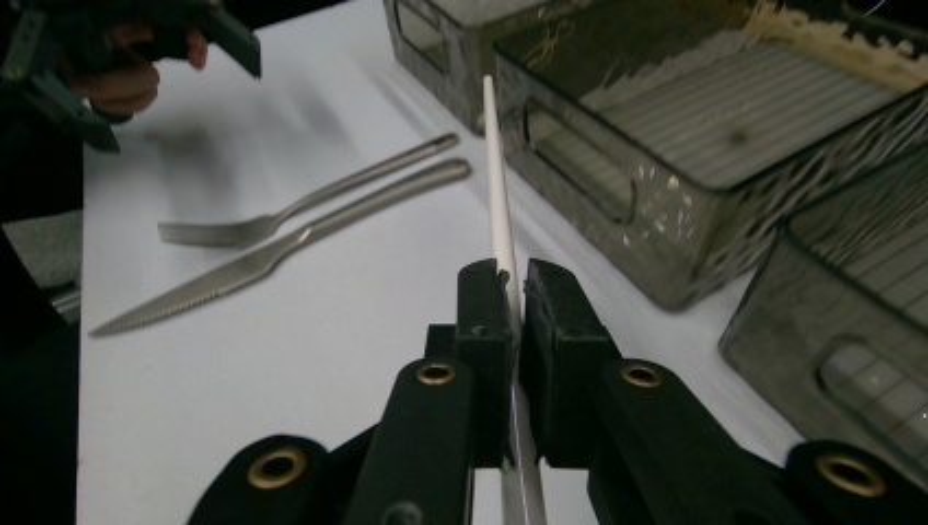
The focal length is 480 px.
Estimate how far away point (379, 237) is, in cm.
27.8
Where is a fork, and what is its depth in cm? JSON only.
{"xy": [244, 235], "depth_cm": 29.1}
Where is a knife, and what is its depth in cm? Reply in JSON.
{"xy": [250, 267], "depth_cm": 26.9}
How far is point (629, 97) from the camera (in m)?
0.34
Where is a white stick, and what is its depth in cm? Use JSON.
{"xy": [524, 497], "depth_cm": 8.1}
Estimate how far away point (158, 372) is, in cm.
23.6
